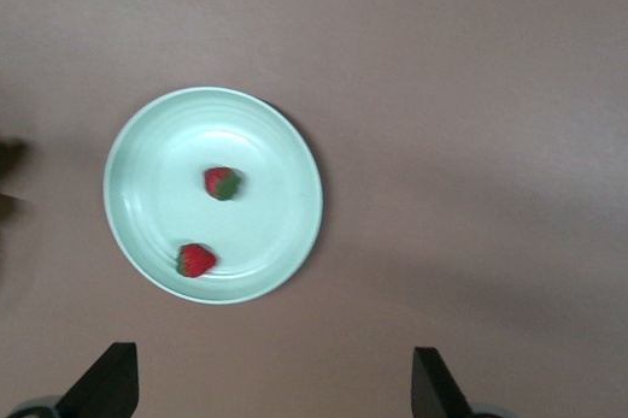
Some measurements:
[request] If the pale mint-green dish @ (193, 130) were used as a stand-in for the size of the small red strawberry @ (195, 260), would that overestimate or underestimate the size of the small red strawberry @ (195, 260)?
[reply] overestimate
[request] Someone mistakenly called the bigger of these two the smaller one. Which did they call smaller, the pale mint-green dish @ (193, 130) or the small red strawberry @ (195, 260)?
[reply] the pale mint-green dish
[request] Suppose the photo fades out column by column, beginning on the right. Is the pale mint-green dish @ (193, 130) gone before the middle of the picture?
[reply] no
